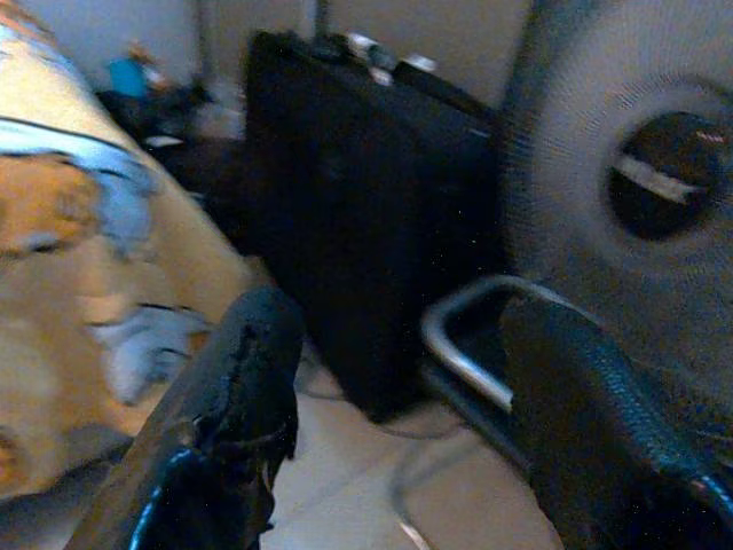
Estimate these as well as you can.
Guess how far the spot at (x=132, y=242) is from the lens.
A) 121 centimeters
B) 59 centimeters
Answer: B) 59 centimeters
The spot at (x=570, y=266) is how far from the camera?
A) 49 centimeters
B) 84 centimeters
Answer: A) 49 centimeters
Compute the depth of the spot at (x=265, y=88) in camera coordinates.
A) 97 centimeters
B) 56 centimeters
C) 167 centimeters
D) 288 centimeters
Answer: A) 97 centimeters
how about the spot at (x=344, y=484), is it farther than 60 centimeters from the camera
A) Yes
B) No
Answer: A) Yes
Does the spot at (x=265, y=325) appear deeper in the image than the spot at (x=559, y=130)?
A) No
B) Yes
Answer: A) No
